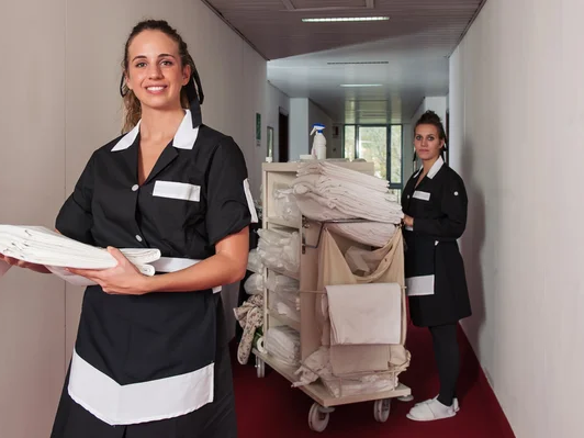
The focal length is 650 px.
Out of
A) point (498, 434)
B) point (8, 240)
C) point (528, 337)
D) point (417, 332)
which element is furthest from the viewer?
point (417, 332)

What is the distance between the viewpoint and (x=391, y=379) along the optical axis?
3073mm

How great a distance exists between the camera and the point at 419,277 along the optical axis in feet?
10.4

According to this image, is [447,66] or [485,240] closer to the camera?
[485,240]

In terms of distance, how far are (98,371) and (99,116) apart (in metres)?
1.37

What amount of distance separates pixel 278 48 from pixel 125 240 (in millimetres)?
4460

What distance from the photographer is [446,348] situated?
323 centimetres

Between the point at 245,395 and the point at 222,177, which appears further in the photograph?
the point at 245,395

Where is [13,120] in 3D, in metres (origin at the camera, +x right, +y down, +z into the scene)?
(-0.82, -0.29, 1.92)

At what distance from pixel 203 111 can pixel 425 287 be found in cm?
170

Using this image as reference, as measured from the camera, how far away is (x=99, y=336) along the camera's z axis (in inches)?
56.5

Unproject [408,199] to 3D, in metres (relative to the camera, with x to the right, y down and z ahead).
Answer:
(0.61, -0.10, 3.41)

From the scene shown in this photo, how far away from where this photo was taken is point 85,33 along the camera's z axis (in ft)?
7.85

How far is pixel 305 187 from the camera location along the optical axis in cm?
294

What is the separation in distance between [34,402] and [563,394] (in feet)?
5.51

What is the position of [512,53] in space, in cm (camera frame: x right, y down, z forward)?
(98, -74, 292)

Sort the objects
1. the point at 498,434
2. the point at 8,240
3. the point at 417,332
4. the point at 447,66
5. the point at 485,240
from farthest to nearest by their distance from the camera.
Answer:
the point at 447,66
the point at 417,332
the point at 485,240
the point at 498,434
the point at 8,240

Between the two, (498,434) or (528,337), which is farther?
(498,434)

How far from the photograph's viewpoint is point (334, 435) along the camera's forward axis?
3.06 metres

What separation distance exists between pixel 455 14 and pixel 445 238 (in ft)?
6.22

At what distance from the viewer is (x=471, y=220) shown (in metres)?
4.24

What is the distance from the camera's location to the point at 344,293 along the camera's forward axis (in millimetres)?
2853

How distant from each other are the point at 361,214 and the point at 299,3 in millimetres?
1774
